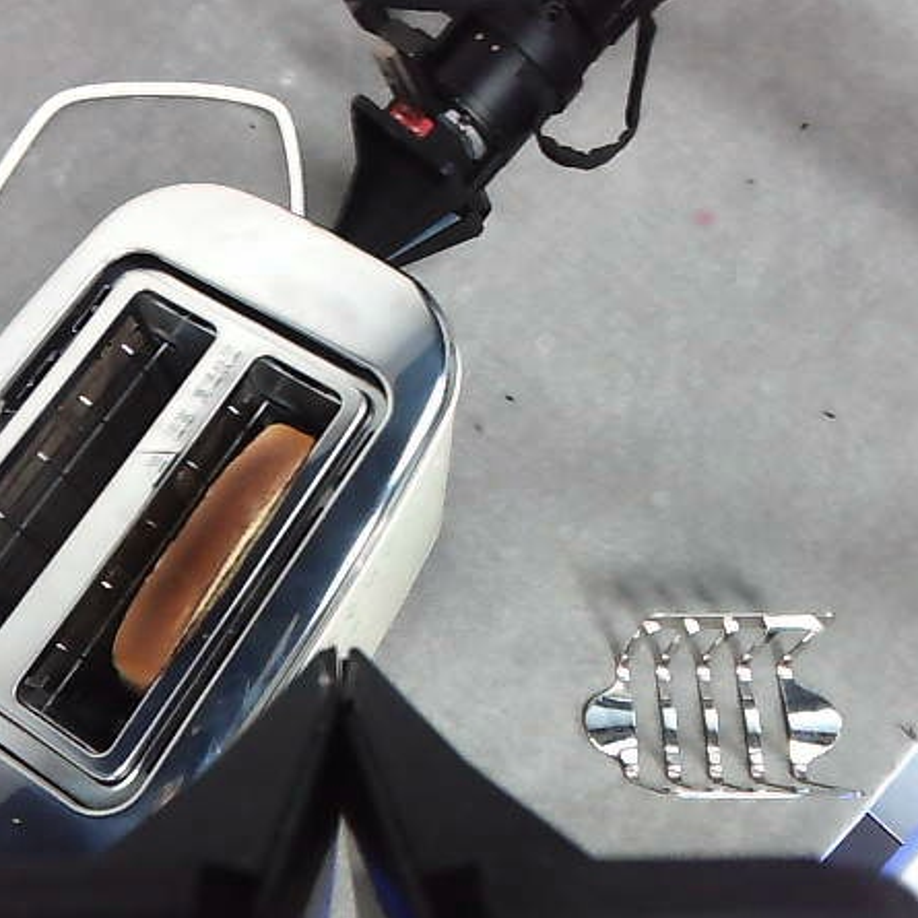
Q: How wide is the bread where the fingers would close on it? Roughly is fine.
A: 2 cm.
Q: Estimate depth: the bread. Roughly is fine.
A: 29 cm.
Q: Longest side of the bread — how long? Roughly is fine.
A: 10 cm.
